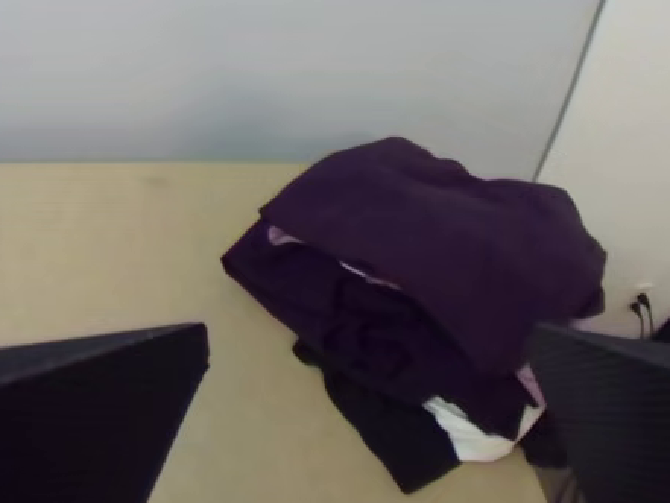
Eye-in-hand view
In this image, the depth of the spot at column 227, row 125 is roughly 66 cm.
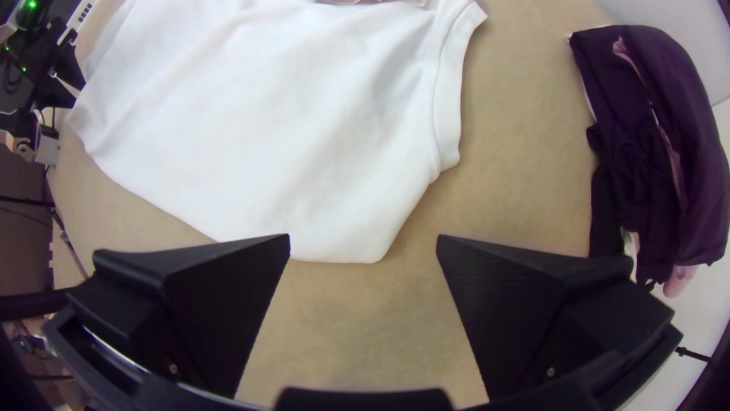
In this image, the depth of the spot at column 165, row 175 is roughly 19 cm.
